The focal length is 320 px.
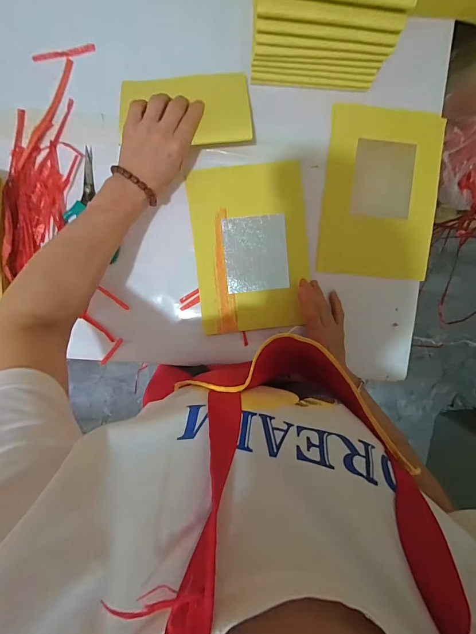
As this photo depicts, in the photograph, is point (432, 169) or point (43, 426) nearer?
point (43, 426)

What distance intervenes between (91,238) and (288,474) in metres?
0.293

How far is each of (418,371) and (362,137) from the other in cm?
130.1

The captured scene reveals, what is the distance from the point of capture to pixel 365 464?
8.60 inches

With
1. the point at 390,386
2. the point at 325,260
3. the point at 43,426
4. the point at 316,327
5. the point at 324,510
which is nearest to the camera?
the point at 324,510

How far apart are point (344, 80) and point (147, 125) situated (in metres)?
0.267

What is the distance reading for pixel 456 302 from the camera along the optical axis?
4.637 ft

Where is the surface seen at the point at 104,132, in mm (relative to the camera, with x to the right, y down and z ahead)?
(-183, -254, 442)

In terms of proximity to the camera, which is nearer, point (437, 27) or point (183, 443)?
point (183, 443)

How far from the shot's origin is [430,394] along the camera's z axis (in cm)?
146.7

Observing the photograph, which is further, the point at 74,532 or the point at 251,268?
the point at 251,268

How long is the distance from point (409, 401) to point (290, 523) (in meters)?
1.504

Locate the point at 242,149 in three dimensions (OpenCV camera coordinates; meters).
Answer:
(0.006, -0.235, 0.452)

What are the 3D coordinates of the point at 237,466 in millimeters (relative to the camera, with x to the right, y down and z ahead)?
(-1, 95, 205)

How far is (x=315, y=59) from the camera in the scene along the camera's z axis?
1.333 ft

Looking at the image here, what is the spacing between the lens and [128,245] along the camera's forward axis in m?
0.448

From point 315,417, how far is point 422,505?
84 mm

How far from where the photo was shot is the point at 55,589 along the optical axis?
5.76 inches

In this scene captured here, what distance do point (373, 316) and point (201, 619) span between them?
1.409ft

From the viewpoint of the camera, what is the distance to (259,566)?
0.543ft

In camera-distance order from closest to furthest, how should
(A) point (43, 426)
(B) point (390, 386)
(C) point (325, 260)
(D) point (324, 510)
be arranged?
(D) point (324, 510) → (A) point (43, 426) → (C) point (325, 260) → (B) point (390, 386)

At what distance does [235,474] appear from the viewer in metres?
0.201

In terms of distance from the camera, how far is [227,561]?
0.530ft
